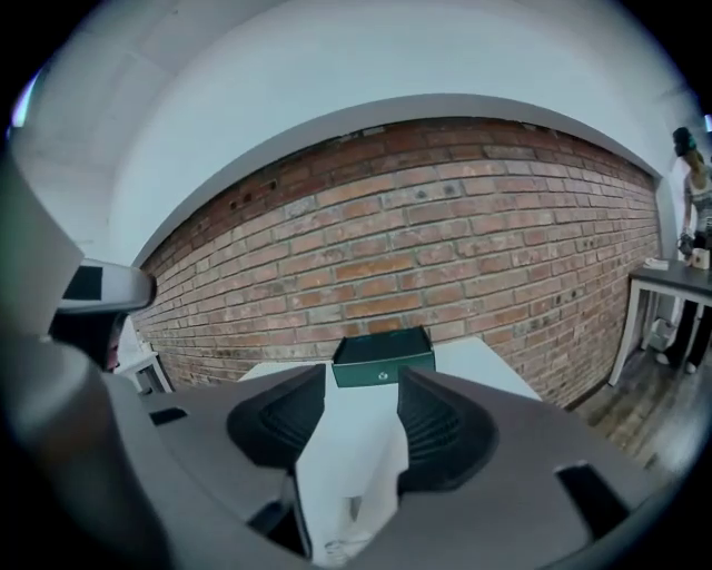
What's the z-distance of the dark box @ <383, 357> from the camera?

roughly 0.372 meters

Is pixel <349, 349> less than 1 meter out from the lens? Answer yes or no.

yes

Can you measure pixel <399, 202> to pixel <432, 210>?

roughly 0.095 meters

